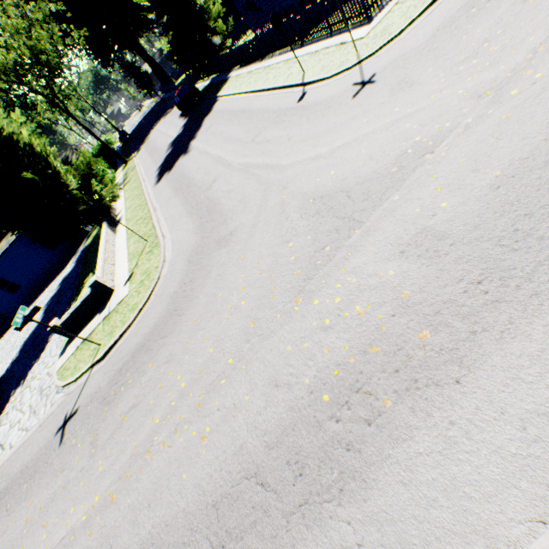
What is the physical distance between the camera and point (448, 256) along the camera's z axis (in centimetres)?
405

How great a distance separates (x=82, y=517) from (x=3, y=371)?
15.8 metres

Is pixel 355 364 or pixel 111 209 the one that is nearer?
pixel 355 364

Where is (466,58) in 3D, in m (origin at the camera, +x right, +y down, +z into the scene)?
(4.31, -4.85, 6.18)

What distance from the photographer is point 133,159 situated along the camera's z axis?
3158cm

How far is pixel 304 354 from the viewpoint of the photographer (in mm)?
4598

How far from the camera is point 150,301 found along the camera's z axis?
30.1ft

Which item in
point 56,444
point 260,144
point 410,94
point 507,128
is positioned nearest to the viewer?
point 507,128

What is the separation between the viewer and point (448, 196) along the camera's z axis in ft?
15.0

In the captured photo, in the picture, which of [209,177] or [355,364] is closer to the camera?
[355,364]

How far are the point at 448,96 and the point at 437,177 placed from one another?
2.40 meters

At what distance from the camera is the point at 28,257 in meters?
22.4

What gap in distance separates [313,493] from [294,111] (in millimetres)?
11568

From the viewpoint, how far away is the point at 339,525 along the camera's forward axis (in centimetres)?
315

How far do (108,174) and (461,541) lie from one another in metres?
38.4

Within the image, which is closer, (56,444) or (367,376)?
(367,376)

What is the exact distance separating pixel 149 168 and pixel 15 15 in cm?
1596

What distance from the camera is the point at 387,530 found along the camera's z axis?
2.89m

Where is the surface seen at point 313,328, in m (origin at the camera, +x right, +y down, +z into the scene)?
(0.68, 0.95, 4.77)

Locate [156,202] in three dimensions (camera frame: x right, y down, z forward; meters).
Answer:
(-6.74, -4.09, 15.69)

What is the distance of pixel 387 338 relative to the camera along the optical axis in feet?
12.9

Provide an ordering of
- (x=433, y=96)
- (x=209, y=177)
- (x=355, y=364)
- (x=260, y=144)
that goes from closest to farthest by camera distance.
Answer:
(x=355, y=364), (x=433, y=96), (x=260, y=144), (x=209, y=177)

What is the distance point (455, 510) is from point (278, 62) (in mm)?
19632
